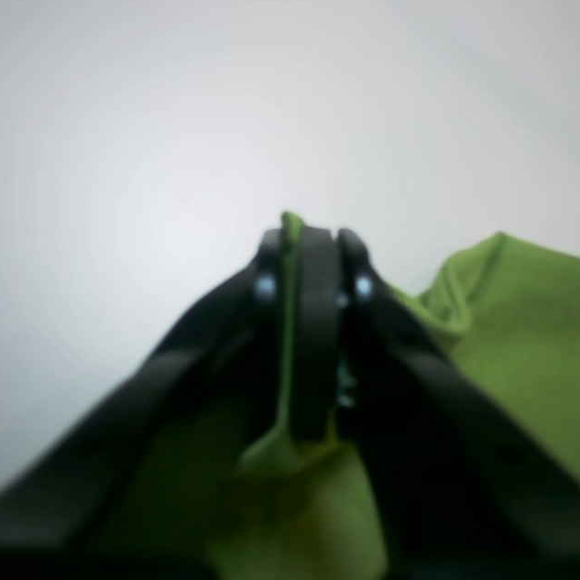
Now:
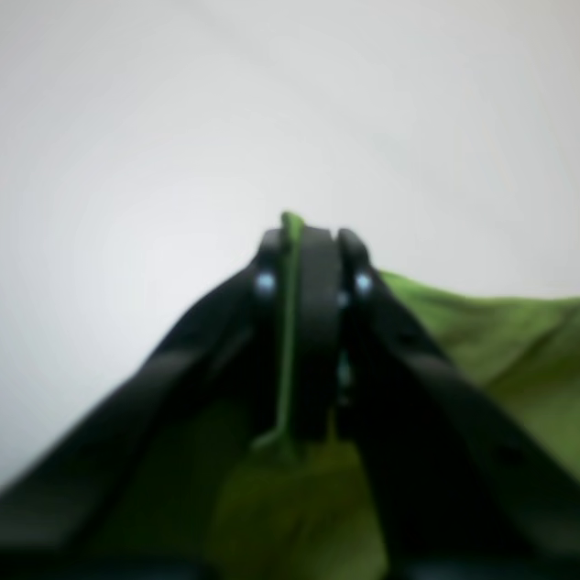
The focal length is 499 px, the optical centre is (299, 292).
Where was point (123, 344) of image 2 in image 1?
[135, 256]
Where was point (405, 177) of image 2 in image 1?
[471, 79]
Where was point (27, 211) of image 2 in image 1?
[19, 91]
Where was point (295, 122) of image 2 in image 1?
[343, 5]
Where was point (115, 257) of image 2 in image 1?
[126, 153]
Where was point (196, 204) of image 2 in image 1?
[224, 96]
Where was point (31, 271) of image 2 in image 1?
[24, 164]
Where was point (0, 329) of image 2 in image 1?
out of view
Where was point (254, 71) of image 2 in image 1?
out of view
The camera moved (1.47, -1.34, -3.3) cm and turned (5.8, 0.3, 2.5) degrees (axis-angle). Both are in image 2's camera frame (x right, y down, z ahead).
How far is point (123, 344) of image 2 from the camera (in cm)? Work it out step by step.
Match in image 1: (135, 256)
Lens distortion: small
Without the rotation = (135, 256) rotated by (-5.8, -0.3, -2.5) degrees = (132, 314)
Shift in y = 314 - 344 = -30 px
Pixels from centre = 314 - 292 = 22 px
Depth = (focal length · move down - pixels from centre · move ahead) / shift = (499 · (-1.34) - 22 · (-3.3)) / (-30) = (-668.66 - (-72.6)) / (-30) = -596.06 / (-30) = 19.9 cm
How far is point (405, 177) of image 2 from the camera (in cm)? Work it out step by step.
Match in image 1: (471, 79)
Lens distortion: small
Without the rotation = (471, 79) rotated by (-5.8, -0.3, -2.5) degrees = (454, 130)
Shift in x = 454 - 405 = 49 px
Pixels from centre = 454 - 299 = 155 px
Depth = (focal length · move right - pixels from centre · move ahead) / shift = (499 · 1.47 - 155 · (-3.3)) / 49 = (733.53 - (-511.5)) / 49 = 1245.03 / 49 = 25.4 cm
